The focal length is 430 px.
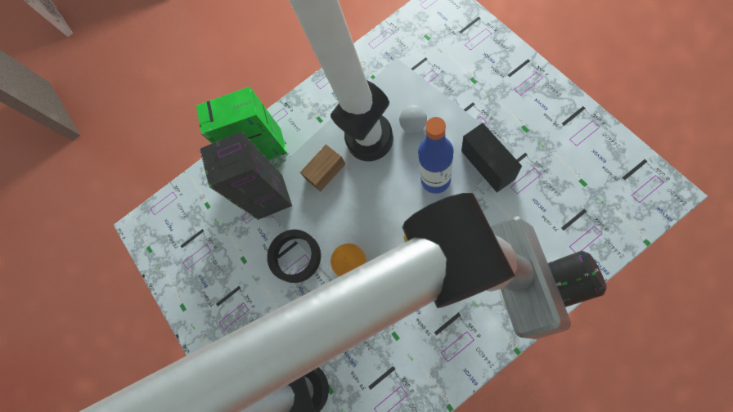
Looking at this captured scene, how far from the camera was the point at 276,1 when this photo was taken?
1.983 meters

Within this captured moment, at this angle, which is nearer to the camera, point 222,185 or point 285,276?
point 222,185

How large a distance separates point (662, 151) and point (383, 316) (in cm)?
158.2

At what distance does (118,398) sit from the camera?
12.05 inches

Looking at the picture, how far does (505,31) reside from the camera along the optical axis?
949 millimetres

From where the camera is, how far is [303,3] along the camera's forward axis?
0.523 meters

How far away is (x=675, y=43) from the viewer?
1.630m

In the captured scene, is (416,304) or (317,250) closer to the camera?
(416,304)

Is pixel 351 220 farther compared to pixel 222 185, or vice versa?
pixel 351 220

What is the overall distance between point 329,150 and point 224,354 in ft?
1.991

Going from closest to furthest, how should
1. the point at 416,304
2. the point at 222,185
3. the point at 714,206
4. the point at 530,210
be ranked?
the point at 416,304, the point at 222,185, the point at 530,210, the point at 714,206

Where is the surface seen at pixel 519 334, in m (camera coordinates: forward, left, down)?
(0.477, -0.169, 0.142)

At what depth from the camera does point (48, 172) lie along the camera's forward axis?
189.6 cm

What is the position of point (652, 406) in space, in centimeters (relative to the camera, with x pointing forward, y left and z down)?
(130.4, -85.9, 60.3)

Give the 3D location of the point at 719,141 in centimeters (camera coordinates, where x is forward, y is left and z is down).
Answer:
(150.0, -122.1, -22.2)

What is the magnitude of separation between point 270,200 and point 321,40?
356mm

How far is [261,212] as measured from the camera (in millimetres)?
878

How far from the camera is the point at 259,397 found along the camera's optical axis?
326 millimetres

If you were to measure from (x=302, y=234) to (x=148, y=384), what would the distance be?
1.808 ft

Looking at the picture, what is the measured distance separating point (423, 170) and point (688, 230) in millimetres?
1175

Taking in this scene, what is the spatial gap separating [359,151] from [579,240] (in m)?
0.448

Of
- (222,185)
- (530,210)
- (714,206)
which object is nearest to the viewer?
(222,185)

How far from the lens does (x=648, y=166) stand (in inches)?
32.20
